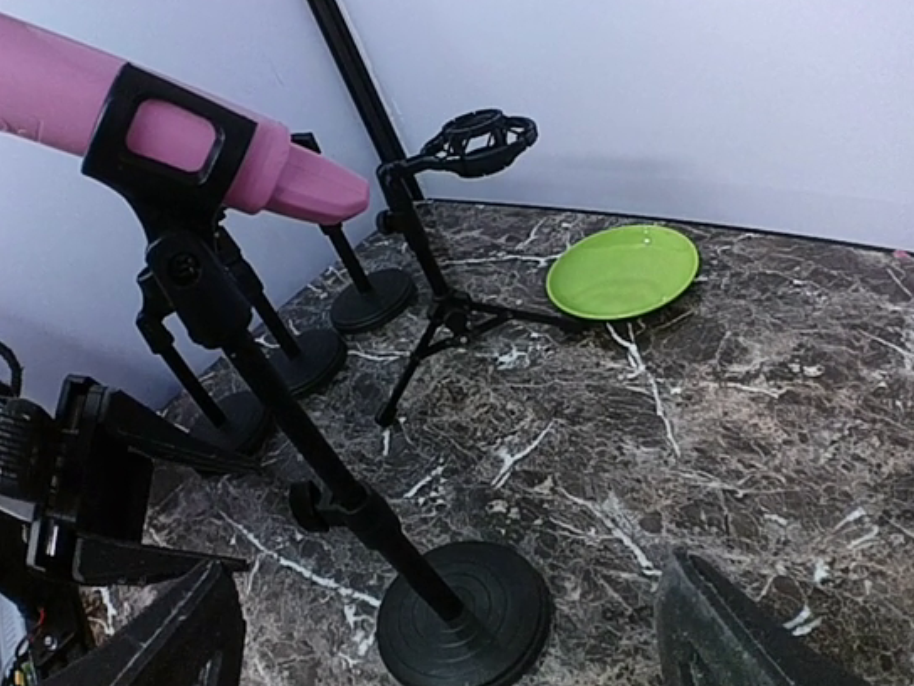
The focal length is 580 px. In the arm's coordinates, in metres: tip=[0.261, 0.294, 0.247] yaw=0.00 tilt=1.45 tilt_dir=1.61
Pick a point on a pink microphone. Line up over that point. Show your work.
Pink microphone: at (2, 73)
Where the gripper would land: below the image
Error right in the image ≈ -0.090 m
Error up in the image ≈ 0.084 m
Image right, in the arm's axes = (cos(yaw), sin(yaw)) = (cos(0.00), sin(0.00)) = (1.000, 0.000)
Image up, in the arm's axes = (-sin(yaw), cos(yaw)) = (0.000, 1.000)
Move = error right · image right + error up · image up = -0.090 · (1.000, 0.000) + 0.084 · (0.000, 1.000) = (-0.090, 0.084) m
Goal = tip + move = (0.261, 0.294) + (-0.090, 0.084) = (0.171, 0.378) m
Length of the move = √((-0.090)² + 0.084²) = 0.123 m
Lined up to begin with (within 0.02 m)? 0.123 ≥ 0.02, so no
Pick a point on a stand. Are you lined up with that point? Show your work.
Stand: at (454, 310)
Where the gripper would land: below the image
Error right in the image ≈ -0.058 m
Error up in the image ≈ 0.375 m
Image right, in the arm's axes = (cos(yaw), sin(yaw)) = (cos(0.00), sin(0.00)) = (1.000, 0.000)
Image up, in the arm's axes = (-sin(yaw), cos(yaw)) = (0.000, 1.000)
Move = error right · image right + error up · image up = -0.058 · (1.000, 0.000) + 0.375 · (0.000, 1.000) = (-0.058, 0.375) m
Goal = tip + move = (0.261, 0.294) + (-0.058, 0.375) = (0.203, 0.669) m
Length of the move = √((-0.058)² + 0.375²) = 0.379 m
Lined up (within 0.02 m)? 0.379 ≥ 0.02, so no
